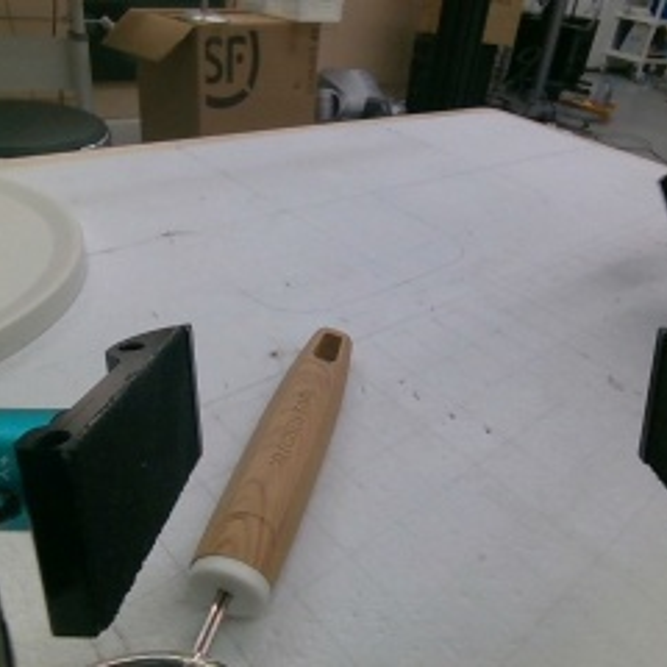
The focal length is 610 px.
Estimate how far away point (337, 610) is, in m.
0.158
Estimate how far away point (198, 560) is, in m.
0.147
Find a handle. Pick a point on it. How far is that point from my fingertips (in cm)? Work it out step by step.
Where the fingertips would meet: at (415, 373), depth ≈ 11.4 cm
Handle: at (282, 468), depth ≈ 17.4 cm
Forward = object depth - fingertip depth = 17.4 - 11.4 = 6.0 cm
Right of the fingertips ≈ -3.3 cm
Down from the fingertips ≈ 3.1 cm
Distance = √(forward² + right² + down²) = √(6.0² + (-3.3)² + 3.1²) = 7.5 cm
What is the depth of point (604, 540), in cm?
19.0
